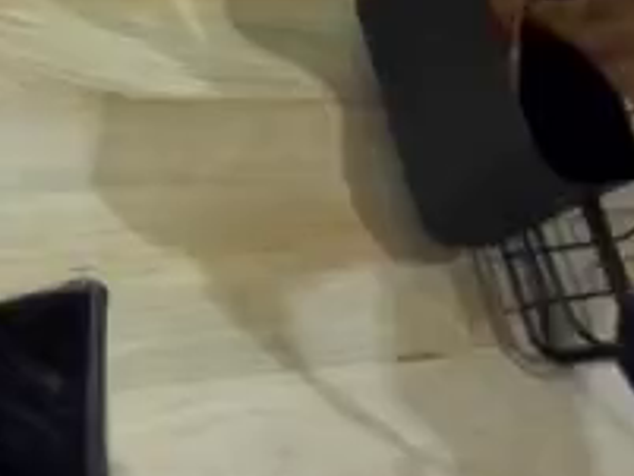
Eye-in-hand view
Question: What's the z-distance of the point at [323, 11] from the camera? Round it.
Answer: Maybe 62 cm.

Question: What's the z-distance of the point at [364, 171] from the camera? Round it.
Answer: Maybe 60 cm.

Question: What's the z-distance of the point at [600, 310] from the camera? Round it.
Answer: Maybe 65 cm.

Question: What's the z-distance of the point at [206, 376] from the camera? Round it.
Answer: Maybe 51 cm.

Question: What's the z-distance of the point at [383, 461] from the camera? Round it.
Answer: Maybe 55 cm.

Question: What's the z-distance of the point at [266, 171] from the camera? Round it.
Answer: Maybe 57 cm.

